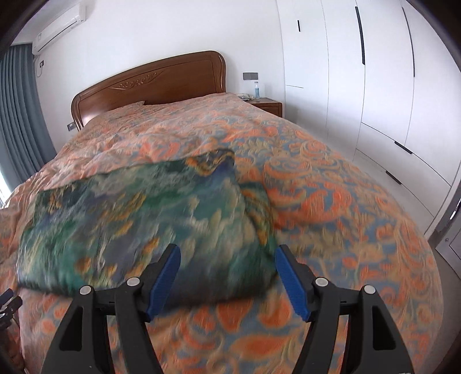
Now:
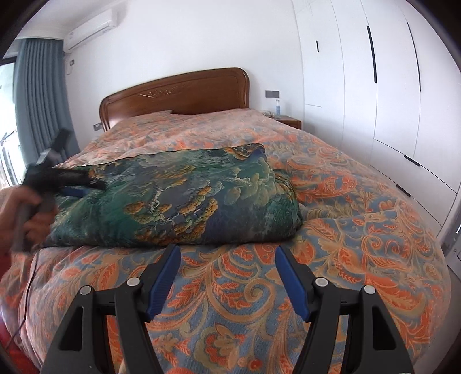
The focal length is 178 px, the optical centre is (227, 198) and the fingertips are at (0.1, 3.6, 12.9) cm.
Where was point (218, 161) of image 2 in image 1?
[176, 182]
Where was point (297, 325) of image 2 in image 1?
out of view
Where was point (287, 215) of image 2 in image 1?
[256, 273]
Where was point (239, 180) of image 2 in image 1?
[195, 224]
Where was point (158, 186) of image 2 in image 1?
[103, 236]
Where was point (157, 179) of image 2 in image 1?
[103, 221]
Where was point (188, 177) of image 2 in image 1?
[134, 218]
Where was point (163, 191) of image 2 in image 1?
[107, 246]
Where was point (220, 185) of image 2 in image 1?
[170, 233]
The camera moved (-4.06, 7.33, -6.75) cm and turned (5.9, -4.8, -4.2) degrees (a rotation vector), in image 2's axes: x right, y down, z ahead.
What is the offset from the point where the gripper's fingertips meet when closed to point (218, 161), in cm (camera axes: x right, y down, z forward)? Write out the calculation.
In image 1: (176, 182)
Lens distortion: small
With the camera's turn undone = (176, 182) rotated by (-5.9, 4.8, 4.2) degrees = (193, 197)
Parallax in y = 197 - 161 = 36 px
Pixels from centre = 197 - 198 = -1 px
Depth = (focal length × move down - pixels from centre × move ahead) / parallax = (178 × 7.33 - (-1) × (-6.75)) / 36 = (1304.74 - 6.75) / 36 = 1297.99 / 36 = 36.1 cm
Right of the camera = (x - centre x) × depth / focal length = (218 - 227) × 36.1 / 178 = -1.8 cm
Down from the camera = (y - centre y) × depth / focal length = (161 - 198) × 36.1 / 178 = -7.5 cm
Offset = (right, down, depth) - fingertips = (-1.8, -7.5, 36.1) - (0.1, 3.6, 12.9) = (-1.9, -11.1, 23.2) cm
Would closing now pinch that exact spot? no
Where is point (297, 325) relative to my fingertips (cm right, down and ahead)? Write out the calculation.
In image 1: out of view, so can't triangulate
Depth by eye ≈ 11.5 cm
Right of the camera ≈ 6.0 cm
Down from the camera ≈ 10.9 cm
Offset = (right, down, depth) - fingertips = (6.0, 10.9, 11.5) - (0.1, 3.6, 12.9) = (5.9, 7.3, -1.4) cm
Would closing now pinch that exact spot? no
